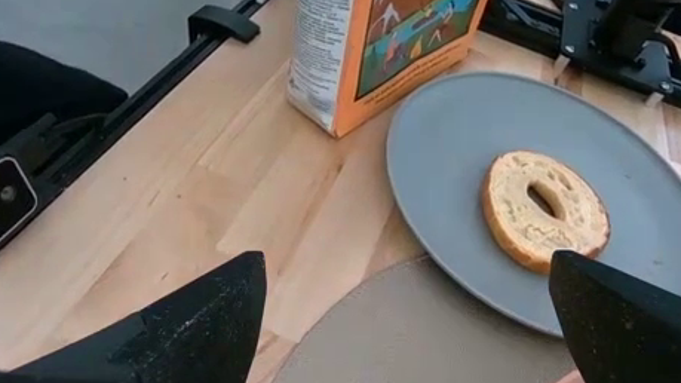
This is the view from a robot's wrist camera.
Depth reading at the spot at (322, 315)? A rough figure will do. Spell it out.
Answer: two hundred eighty-nine millimetres
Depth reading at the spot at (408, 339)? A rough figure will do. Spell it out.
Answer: two hundred eighty-eight millimetres
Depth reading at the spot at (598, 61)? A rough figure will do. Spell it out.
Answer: four hundred ninety-three millimetres
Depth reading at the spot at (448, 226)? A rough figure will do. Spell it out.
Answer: three hundred thirty-nine millimetres
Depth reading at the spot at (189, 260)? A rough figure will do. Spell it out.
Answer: two hundred ninety-eight millimetres
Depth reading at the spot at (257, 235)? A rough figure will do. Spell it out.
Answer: three hundred seventeen millimetres
